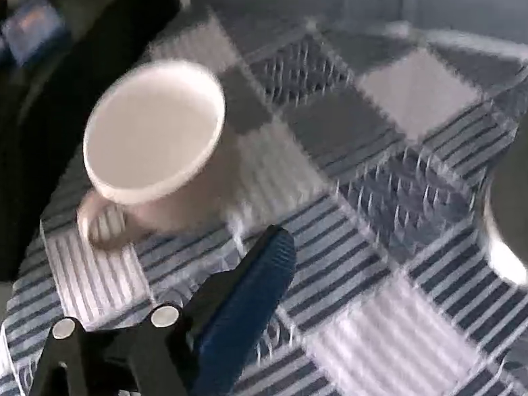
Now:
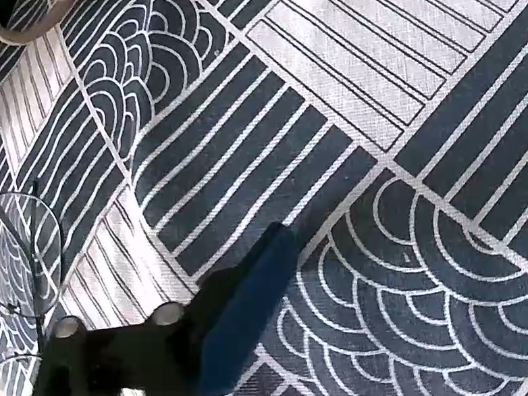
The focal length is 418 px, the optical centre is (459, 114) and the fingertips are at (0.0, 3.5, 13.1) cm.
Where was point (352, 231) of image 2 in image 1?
out of view
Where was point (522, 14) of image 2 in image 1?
[482, 370]
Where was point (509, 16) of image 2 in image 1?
[474, 370]
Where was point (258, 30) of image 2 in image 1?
[314, 342]
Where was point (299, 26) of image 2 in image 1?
[343, 347]
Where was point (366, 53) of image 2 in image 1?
[385, 377]
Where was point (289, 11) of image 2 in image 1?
[337, 335]
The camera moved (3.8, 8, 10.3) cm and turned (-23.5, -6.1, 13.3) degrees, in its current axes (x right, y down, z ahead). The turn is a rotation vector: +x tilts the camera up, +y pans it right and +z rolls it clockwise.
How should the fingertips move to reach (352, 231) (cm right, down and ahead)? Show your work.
In image 1: out of view, so can't triangulate
Depth ≈ 11.6 cm
Right of the camera ≈ -3.1 cm
Down from the camera ≈ 3.4 cm
Offset = (right, down, depth) - fingertips = (-3.1, 3.4, 11.6) - (0.0, 3.5, 13.1) = (-3.1, -0.1, -1.5) cm
Between the fingers? maybe
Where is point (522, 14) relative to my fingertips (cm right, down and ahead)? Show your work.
In image 1: (482, 370)
Lens distortion: too large to triangulate
Depth ≈ 14.1 cm
Right of the camera = (x - centre x) · depth / focal length = (522 - 459) · 14.1 / 418 = 2.1 cm
Down from the camera = (y - centre y) · depth / focal length = (14 - 114) · 14.1 / 418 = -3.4 cm
Offset = (right, down, depth) - fingertips = (2.1, -3.4, 14.1) - (0.0, 3.5, 13.1) = (2.1, -6.9, 1.0) cm
Between the fingers? no
